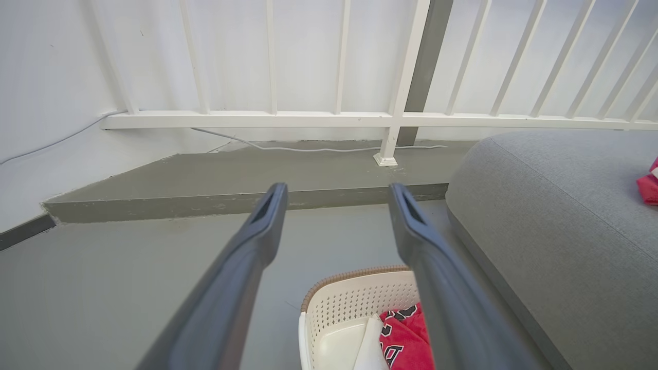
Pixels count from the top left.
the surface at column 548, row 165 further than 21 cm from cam yes
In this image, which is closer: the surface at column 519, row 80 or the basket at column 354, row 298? the basket at column 354, row 298
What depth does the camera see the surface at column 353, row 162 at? 89.3 cm
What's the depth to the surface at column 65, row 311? 47.5 cm
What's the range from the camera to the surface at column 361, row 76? 94.8 cm
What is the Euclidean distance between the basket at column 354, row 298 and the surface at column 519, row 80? 110.2 cm
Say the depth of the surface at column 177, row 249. 62.2 cm
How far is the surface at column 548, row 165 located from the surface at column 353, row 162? 54.2 cm
